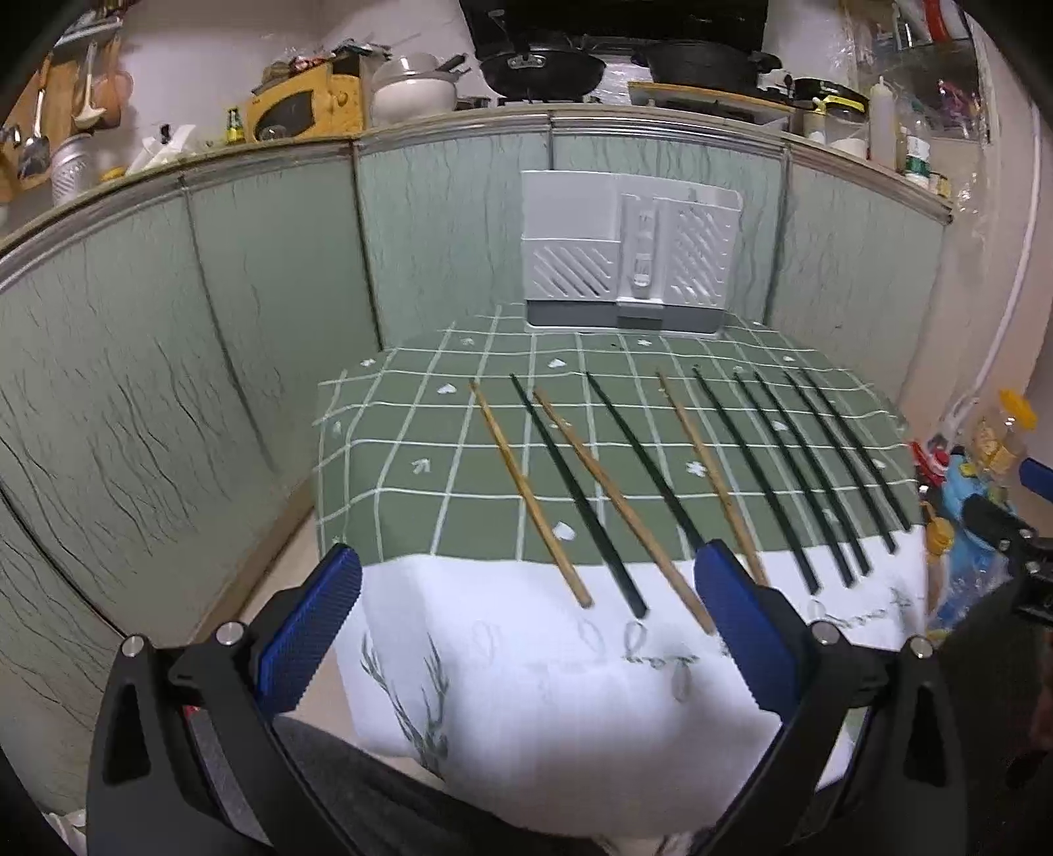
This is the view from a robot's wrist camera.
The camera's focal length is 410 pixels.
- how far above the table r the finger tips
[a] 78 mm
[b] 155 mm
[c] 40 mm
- a
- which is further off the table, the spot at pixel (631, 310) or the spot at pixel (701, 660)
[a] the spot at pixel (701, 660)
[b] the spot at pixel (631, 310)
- b
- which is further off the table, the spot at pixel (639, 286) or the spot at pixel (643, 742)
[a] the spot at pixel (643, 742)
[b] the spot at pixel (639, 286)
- b
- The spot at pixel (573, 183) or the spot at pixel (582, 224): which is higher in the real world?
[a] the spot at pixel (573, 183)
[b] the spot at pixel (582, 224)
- a
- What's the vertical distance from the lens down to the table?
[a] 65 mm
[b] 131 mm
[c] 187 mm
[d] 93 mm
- c
